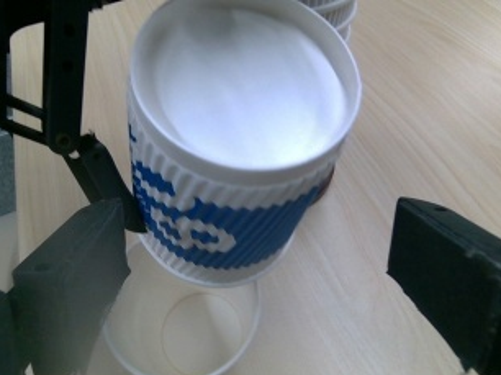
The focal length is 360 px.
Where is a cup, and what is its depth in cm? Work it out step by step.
Location: (244, 95)
Edges: (131, 143), (341, 143)
Size in pixels = 341 − 131 = 210 px
Physical size ≈ 4.7 cm
Distance from the camera = focal length × physical size ÷ size in pixels = 360 × 4.7 ÷ 210 = 8.1 cm
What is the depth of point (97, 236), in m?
0.094
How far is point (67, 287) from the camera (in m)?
0.080
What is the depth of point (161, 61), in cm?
7.7
